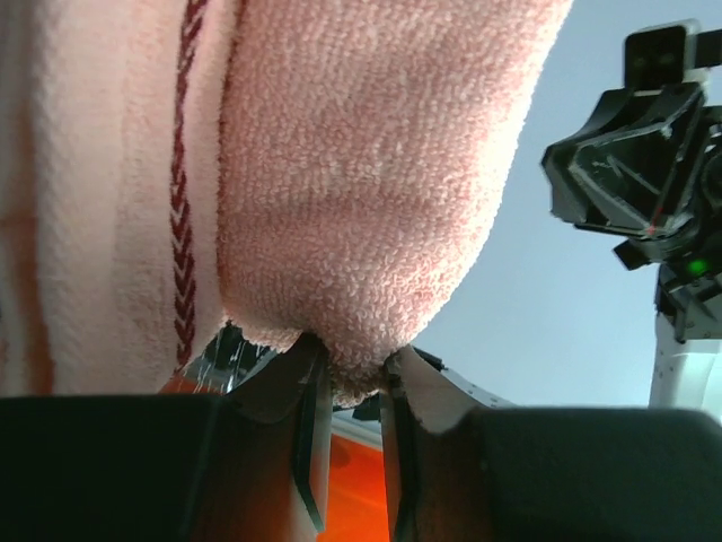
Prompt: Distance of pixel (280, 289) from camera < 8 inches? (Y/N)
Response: Y

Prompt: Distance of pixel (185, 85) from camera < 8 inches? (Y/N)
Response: Y

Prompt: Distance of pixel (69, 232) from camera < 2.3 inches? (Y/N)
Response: N

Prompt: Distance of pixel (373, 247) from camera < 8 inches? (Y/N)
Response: Y

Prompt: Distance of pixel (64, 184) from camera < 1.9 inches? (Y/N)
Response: N

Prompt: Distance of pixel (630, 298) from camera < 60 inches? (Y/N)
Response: Y

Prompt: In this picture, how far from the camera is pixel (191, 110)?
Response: 4.4 inches

